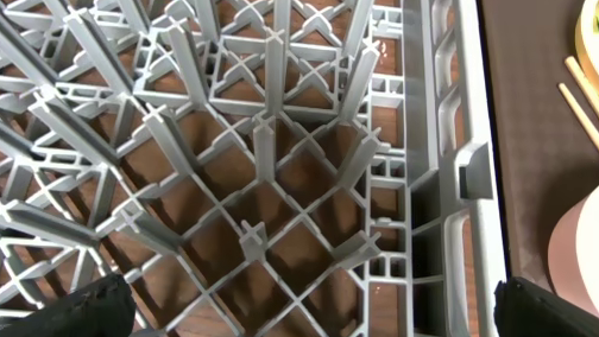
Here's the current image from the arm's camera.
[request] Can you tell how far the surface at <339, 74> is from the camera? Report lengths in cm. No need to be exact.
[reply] About 30 cm.
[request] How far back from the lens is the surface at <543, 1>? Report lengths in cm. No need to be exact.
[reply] About 35 cm.
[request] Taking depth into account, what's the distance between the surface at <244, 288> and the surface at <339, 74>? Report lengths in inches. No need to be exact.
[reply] About 7 in.
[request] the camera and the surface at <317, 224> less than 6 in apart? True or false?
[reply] False.
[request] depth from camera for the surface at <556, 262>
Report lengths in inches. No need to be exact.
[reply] About 10 in.
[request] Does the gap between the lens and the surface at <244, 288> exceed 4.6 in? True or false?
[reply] True.
